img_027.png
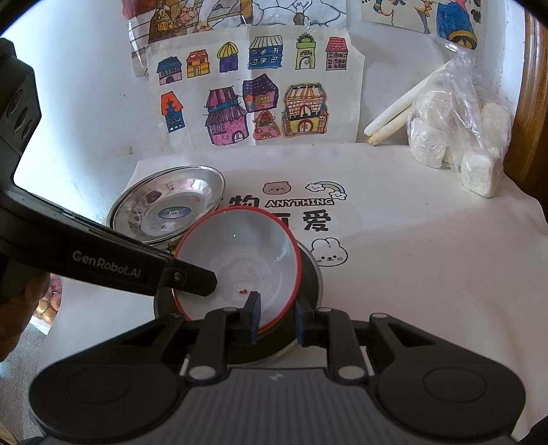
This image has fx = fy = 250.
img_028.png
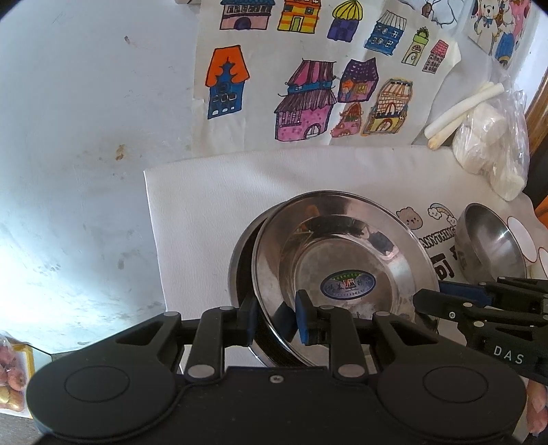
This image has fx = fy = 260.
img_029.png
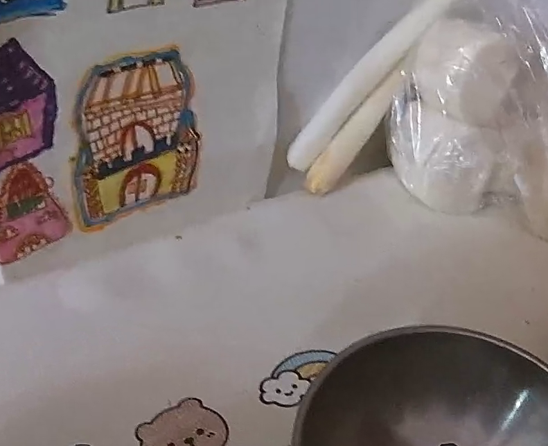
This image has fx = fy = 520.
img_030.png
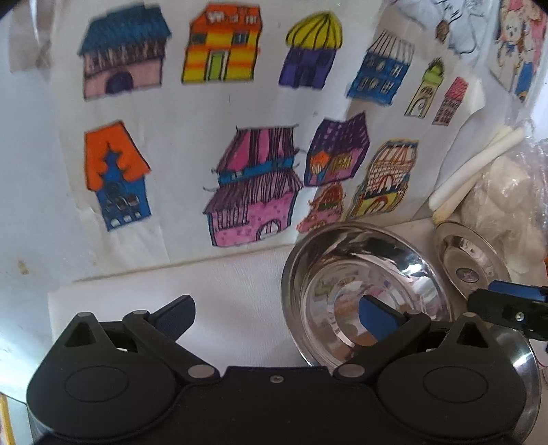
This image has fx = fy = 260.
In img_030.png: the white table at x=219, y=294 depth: 198 mm
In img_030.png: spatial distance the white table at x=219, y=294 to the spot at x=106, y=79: 171 mm
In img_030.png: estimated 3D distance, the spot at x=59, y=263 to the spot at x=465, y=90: 423 mm
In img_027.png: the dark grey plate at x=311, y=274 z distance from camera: 172 mm
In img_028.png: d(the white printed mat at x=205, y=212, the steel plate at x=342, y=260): 130 mm
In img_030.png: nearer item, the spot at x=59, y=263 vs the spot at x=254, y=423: The spot at x=254, y=423
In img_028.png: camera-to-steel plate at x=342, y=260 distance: 201 mm
